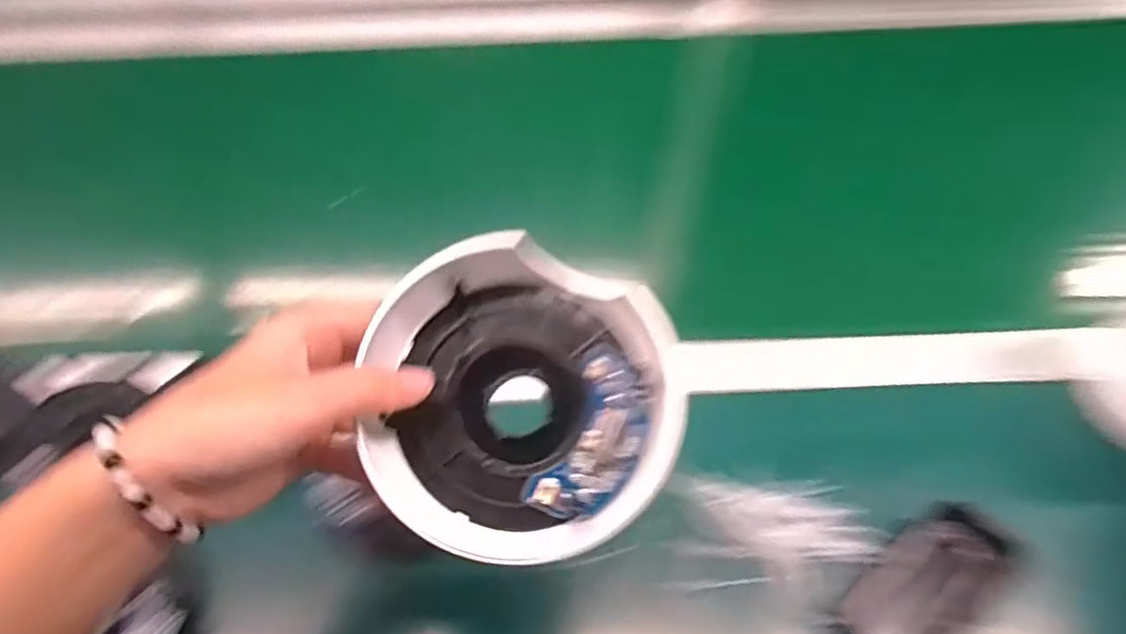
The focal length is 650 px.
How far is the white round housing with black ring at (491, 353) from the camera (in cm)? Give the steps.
Endpoints: (522, 231), (522, 567)
True size ≈ 13.1 cm
Size in the image = 567 − 231 = 336 px
Depth = focal length × true size / size in the image = 650 × 13.1 / 336 = 25.3 cm
